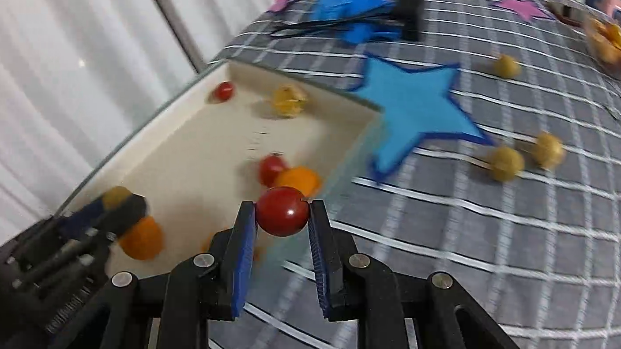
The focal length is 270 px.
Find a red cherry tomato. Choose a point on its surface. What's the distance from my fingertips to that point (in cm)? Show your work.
Where the fingertips would meet: at (285, 214), depth ≈ 12.9 cm
Red cherry tomato: at (281, 208), depth ≈ 11.0 cm
Ahead = object depth − fingertip depth = 11.0 − 12.9 = -1.9 cm
Right of the fingertips ≈ -0.2 cm
Down from the fingertips ≈ -0.8 cm
Distance = √(ahead² + right² + down²) = √((-1.9)² + (-0.2)² + (-0.8)²) = 2.1 cm
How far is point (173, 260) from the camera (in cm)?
18.8
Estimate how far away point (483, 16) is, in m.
0.29
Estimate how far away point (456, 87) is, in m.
0.22
